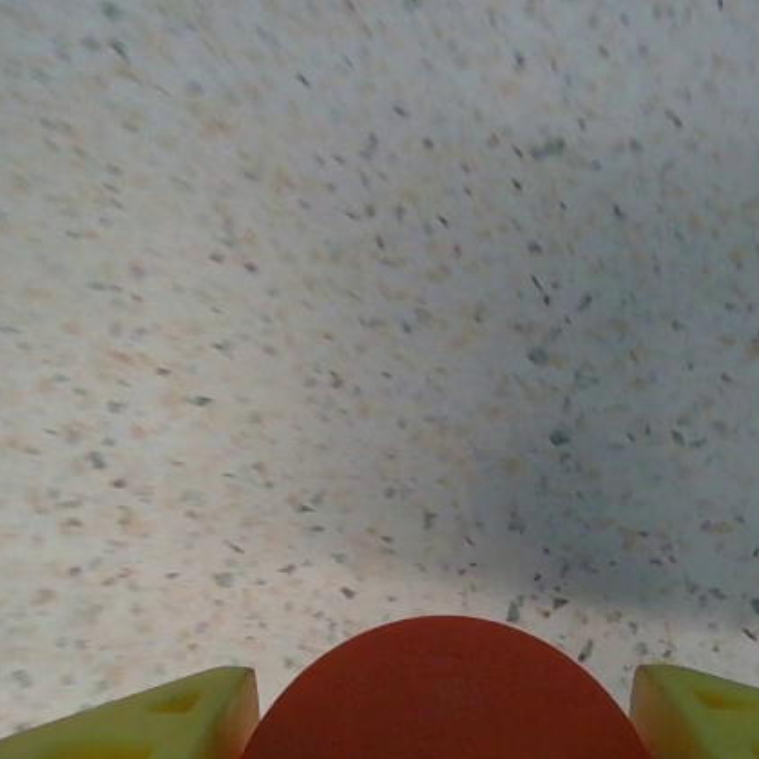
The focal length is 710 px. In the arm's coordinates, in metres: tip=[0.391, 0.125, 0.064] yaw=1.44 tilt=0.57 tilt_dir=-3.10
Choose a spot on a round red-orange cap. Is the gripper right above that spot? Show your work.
Round red-orange cap: pixel (448, 750)
Spot straight below the gripper: (446, 703)
Error right in the image ≈ 0.001 m
Error up in the image ≈ -0.001 m
Image right, in the arm's axes = (cos(yaw), sin(yaw)) = (cos(1.44), sin(1.44)) = (0.130, 0.991)
Image up, in the arm's axes = (-sin(yaw), cos(yaw)) = (-0.991, 0.130)
Move = error right * image right + error up * image up = 0.001 * (0.130, 0.991) + (-0.001) * (-0.991, 0.130) = (0.001, 0.001) m
New position = tip + move = (0.391, 0.125) + (0.001, 0.001) = (0.392, 0.126) m
Length of the move = sqrt(0.001^2 + 0.001^2) = 0.001 m
Lined up (within 0.02 m)? 0.001 < 0.02, so yes
